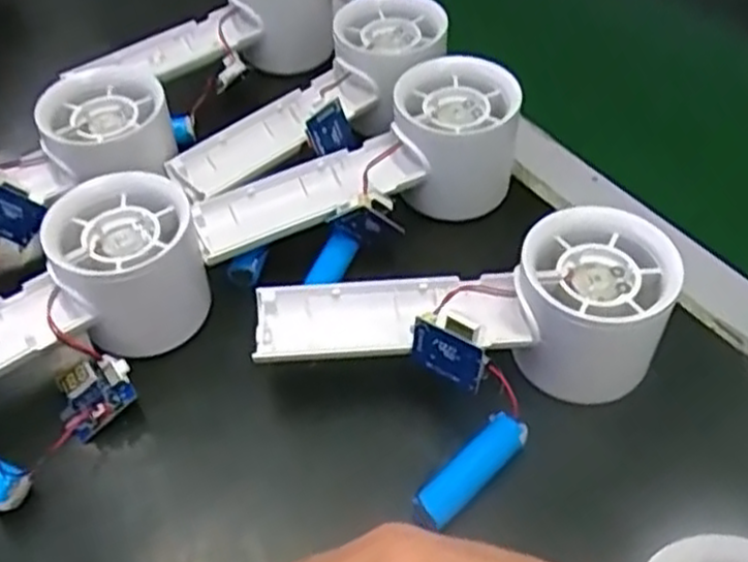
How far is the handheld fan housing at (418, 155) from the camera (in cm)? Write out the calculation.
Endpoints: (194, 206), (515, 149)
True span ≈ 14.9 cm
Apparent span = sqrt((515 - 194)^2 + (206 - 149)^2) = 326 px
Focal length ≈ 800 px
Distance from the camera = focal length * true span / apparent span = 800 * 14.9 / 326 = 36.6 cm
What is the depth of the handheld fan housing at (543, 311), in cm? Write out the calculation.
Endpoints: (256, 289), (661, 341)
True span ≈ 16.1 cm
Apparent span = sqrt((661 - 256)^2 + (341 - 289)^2) = 408 px
Distance from the camera = focal length * true span / apparent span = 800 * 16.1 / 408 = 31.6 cm
